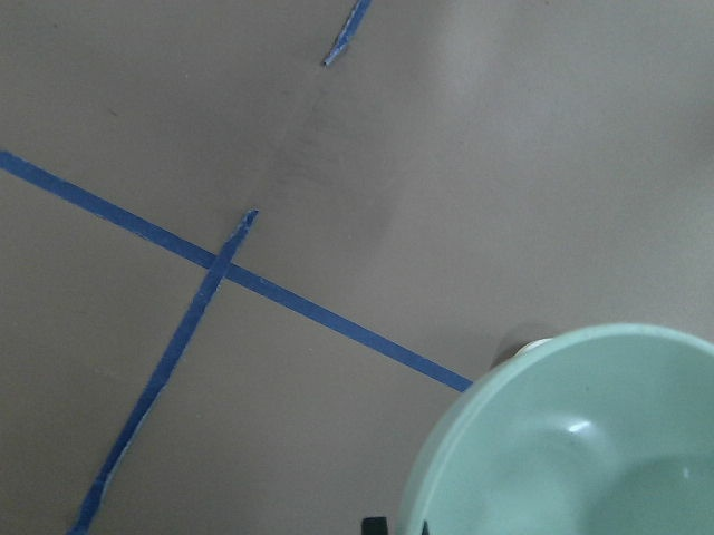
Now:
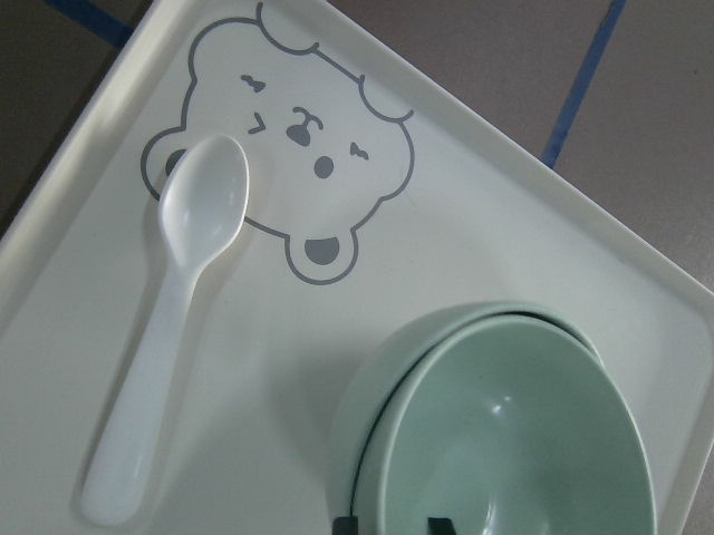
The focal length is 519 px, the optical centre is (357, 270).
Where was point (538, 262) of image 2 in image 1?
out of view
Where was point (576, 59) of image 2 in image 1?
out of view
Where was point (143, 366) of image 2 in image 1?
out of view
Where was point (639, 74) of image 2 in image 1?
out of view
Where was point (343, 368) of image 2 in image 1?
out of view
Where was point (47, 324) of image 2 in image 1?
out of view
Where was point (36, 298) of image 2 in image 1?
out of view
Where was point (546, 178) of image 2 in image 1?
out of view
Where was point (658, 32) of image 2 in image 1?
out of view
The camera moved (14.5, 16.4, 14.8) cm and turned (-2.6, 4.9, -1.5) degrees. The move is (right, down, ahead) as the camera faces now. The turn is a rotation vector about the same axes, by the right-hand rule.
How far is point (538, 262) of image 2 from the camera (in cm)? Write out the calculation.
Same point in image 1: out of view, so can't triangulate
Estimated depth ≈ 28.1 cm
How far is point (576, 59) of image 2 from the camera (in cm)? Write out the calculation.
Same point in image 1: out of view, so can't triangulate
Estimated depth ≈ 29.6 cm
